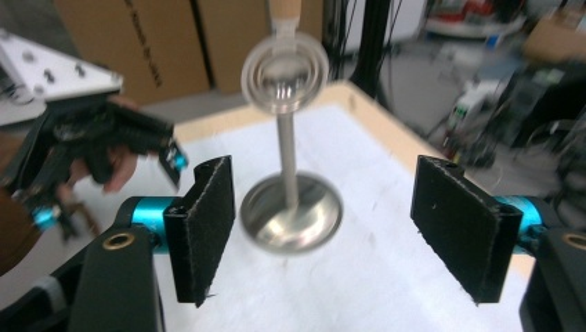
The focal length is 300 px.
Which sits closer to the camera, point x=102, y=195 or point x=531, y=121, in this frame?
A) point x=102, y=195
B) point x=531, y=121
A
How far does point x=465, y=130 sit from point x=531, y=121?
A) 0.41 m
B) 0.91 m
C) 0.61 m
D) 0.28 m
D
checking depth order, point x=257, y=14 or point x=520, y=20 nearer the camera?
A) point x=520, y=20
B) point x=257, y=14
B
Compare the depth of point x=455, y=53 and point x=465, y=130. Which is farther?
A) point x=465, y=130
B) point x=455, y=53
B
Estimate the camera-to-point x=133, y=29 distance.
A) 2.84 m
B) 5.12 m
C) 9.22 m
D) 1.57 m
D
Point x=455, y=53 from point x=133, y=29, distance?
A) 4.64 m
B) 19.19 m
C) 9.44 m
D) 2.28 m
D
